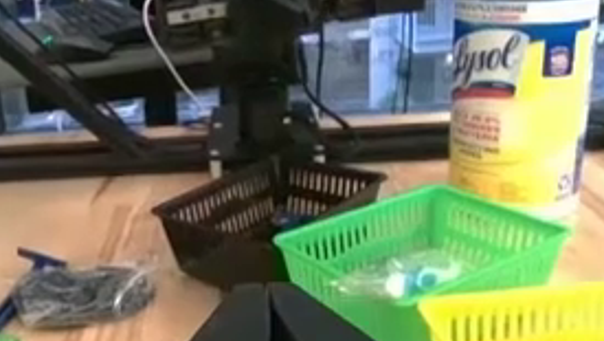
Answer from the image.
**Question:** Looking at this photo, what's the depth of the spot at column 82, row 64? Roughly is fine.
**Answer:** 1.05 m.

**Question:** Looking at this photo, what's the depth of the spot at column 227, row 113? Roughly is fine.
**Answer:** 0.81 m.

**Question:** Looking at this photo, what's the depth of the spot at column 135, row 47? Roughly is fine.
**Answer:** 1.12 m.

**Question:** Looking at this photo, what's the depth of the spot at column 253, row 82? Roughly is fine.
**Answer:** 0.73 m.

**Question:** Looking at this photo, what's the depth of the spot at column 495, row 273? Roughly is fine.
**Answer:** 0.43 m.

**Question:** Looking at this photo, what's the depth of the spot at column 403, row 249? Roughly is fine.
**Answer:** 0.53 m.

